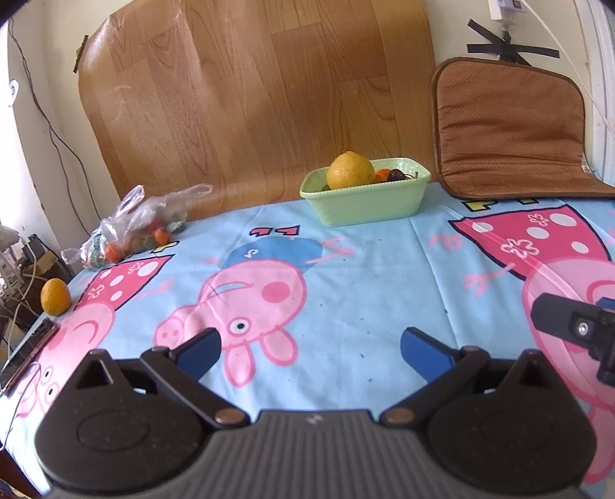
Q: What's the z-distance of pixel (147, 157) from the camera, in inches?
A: Approximately 21.1 in.
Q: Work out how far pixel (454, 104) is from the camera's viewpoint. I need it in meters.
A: Somewhere near 0.399 m.
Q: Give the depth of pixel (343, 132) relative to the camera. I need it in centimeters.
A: Roughly 47.8 cm.
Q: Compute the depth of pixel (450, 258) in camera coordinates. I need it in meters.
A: Close to 0.257 m.
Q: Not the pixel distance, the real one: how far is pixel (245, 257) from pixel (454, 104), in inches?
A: roughly 16.9 in
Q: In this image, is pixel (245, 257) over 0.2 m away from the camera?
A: Yes.
